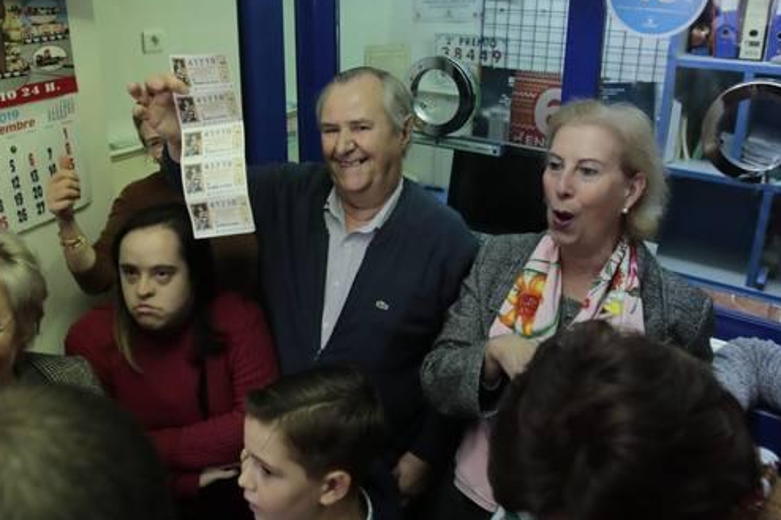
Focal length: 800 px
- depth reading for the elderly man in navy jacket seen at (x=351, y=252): 1.33 m
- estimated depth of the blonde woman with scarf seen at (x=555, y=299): 1.16 m
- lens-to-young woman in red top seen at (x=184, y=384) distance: 1.31 m
